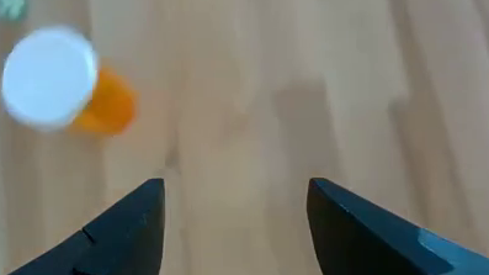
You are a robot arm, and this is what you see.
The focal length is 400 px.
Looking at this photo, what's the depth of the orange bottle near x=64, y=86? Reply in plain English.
The distance from the camera to the orange bottle near x=64, y=86 is 18.1 cm.
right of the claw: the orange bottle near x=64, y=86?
No
